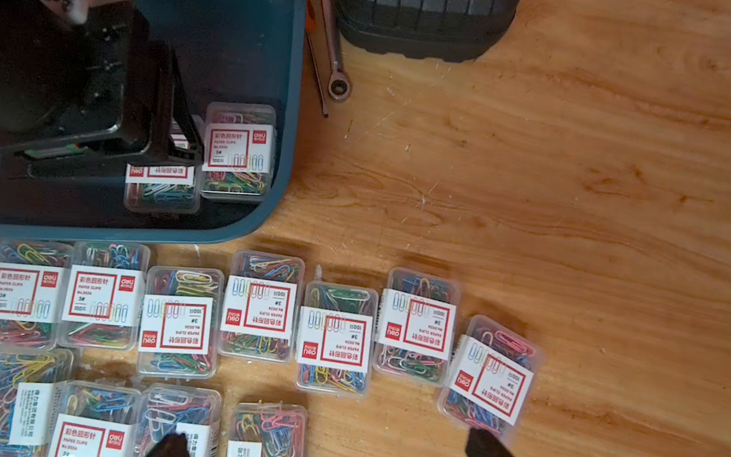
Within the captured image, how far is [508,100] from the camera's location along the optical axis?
34.7 centimetres

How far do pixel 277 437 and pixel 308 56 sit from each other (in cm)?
27.9

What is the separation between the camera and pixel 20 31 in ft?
0.505

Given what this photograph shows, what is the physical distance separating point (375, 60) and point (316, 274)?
18.0cm

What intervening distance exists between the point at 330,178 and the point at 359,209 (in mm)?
33

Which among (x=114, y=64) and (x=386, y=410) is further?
(x=386, y=410)

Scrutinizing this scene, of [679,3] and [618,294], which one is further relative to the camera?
[679,3]

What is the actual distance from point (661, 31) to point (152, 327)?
1.584 ft

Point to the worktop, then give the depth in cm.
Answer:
(596,193), 33.9 cm

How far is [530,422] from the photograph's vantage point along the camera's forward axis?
0.971 ft

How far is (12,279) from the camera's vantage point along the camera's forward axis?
0.246 m

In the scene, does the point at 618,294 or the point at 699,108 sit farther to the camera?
the point at 699,108

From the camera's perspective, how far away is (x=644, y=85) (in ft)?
1.197

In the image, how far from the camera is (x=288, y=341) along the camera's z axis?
0.265 m

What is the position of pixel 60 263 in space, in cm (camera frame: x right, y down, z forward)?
(-21.7, 2.3, 25.7)

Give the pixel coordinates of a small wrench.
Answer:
(329, 20)

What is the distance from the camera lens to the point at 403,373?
0.895 ft

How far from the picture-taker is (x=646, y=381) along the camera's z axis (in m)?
0.312

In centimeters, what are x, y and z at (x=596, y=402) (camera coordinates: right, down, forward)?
(16.8, 11.9, 30.5)
